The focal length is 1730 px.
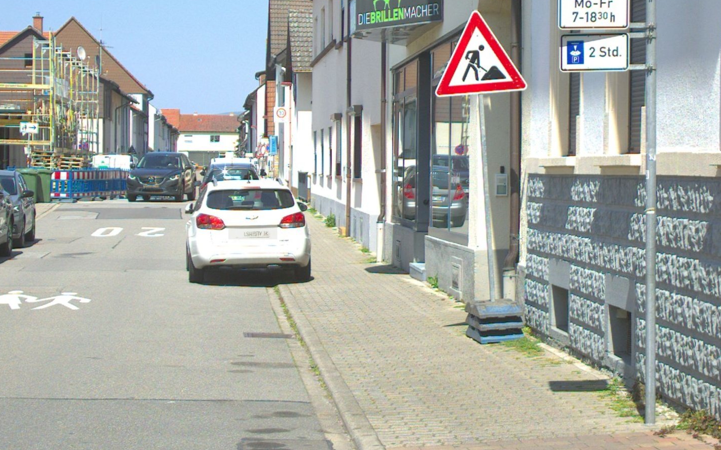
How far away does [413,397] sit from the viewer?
1223cm

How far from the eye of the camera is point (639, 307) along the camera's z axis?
11996mm

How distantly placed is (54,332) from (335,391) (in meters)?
4.82

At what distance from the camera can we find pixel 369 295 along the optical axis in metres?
22.2

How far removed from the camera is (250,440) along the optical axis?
10.5 meters

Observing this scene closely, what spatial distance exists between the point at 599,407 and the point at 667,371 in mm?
1108

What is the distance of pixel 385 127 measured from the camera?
109 feet

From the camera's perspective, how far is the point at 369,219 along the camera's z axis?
36.7 meters

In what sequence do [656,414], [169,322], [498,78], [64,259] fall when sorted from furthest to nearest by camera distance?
1. [64,259]
2. [169,322]
3. [498,78]
4. [656,414]

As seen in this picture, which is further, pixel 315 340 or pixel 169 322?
pixel 169 322

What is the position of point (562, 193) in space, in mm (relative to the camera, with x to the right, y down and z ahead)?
(1736, -266, 14809)

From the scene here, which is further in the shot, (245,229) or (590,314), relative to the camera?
(245,229)

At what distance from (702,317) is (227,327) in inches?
337

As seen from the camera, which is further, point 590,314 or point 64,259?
point 64,259

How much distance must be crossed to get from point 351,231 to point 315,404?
28472 mm

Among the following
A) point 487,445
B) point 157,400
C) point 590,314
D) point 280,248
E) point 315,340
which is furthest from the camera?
point 280,248

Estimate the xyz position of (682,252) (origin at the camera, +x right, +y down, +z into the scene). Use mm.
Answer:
(2004, 171, 10759)

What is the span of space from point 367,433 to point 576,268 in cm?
412

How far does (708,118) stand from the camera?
34.0 ft

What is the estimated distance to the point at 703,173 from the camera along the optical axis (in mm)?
10397

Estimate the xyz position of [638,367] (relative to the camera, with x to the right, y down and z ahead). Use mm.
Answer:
(1969, 1002, 12269)

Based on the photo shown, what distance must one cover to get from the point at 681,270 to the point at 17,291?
45.7 feet

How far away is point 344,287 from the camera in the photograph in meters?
23.6
